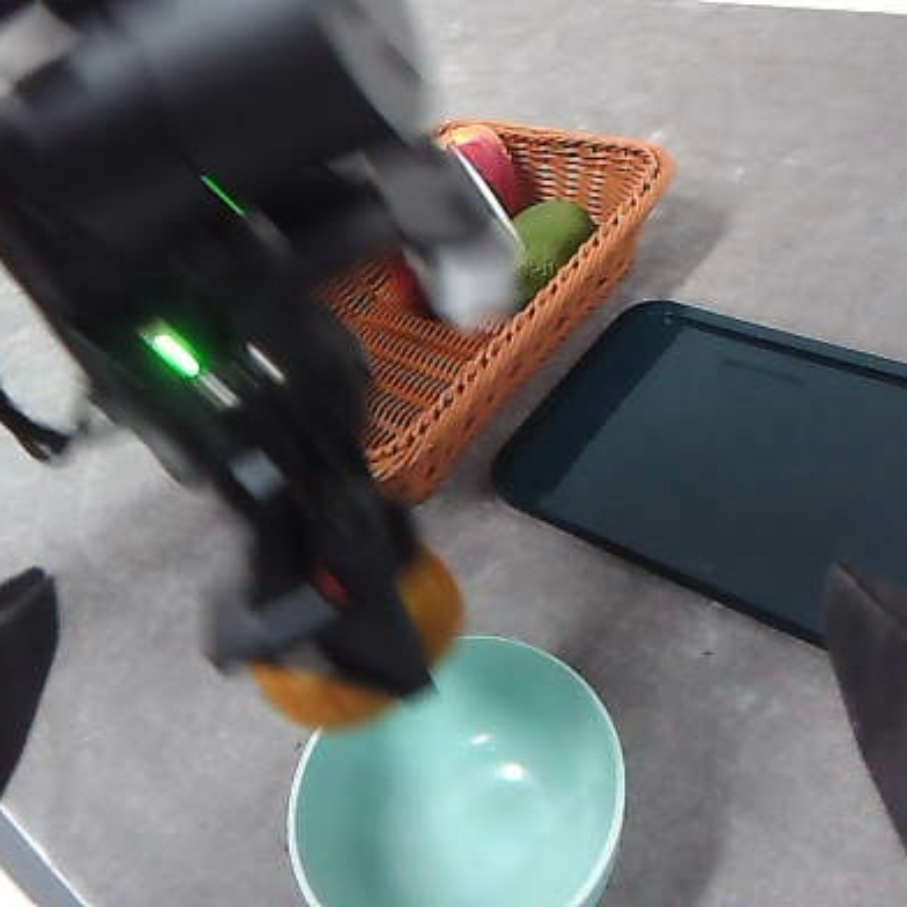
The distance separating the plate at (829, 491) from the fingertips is 16 inches.
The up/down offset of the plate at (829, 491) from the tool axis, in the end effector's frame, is 6 inches down.
